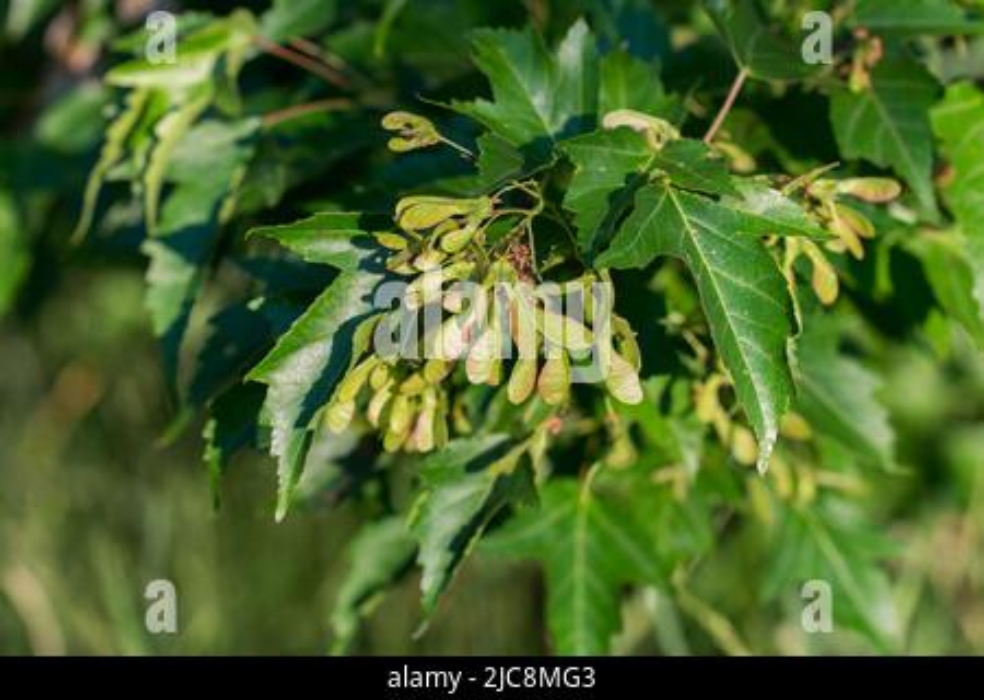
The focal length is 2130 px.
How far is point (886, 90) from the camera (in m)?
0.537
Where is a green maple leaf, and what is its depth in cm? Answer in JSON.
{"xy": [722, 289], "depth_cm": 45.3}
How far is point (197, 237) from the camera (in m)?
0.587
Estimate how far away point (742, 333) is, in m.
0.449
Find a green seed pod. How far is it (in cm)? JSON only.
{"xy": [438, 211], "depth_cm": 43.9}
